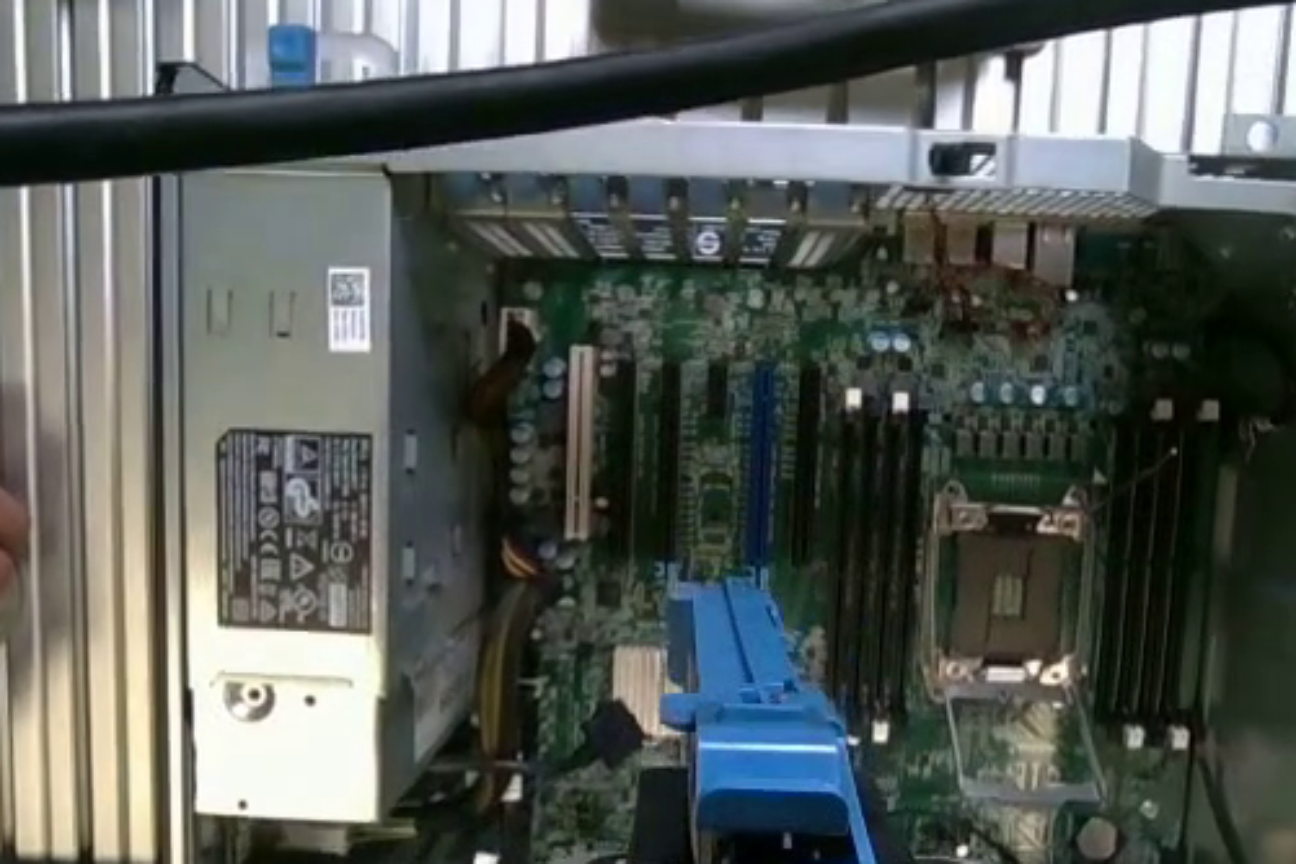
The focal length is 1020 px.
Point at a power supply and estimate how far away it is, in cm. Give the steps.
Location: (296, 560)
Edge pixels: (322, 174), (334, 820)
Apparent size = √((334 - 322)² + (820 - 174)²) = 646 px
Actual size ≈ 20.7 cm
Depth = focal length · actual size / apparent size = 1020 · 20.7 / 646 = 32.7 cm
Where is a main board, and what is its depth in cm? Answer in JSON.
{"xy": [992, 510], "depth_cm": 46.3}
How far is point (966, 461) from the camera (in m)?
0.464
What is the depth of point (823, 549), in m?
0.469
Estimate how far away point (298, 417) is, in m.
0.320
